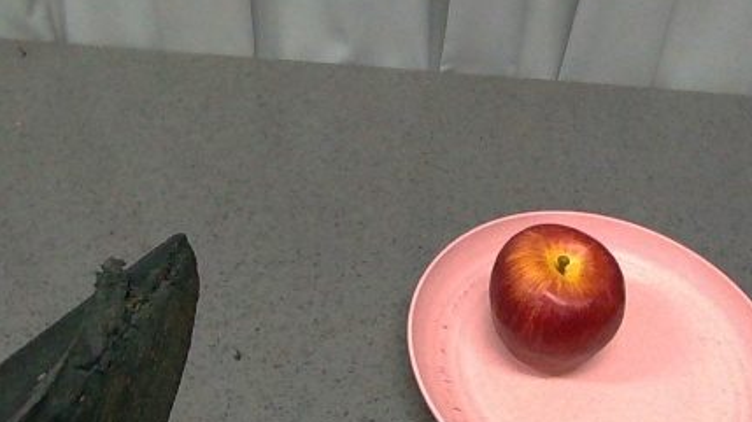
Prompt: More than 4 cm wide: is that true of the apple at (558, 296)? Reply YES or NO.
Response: YES

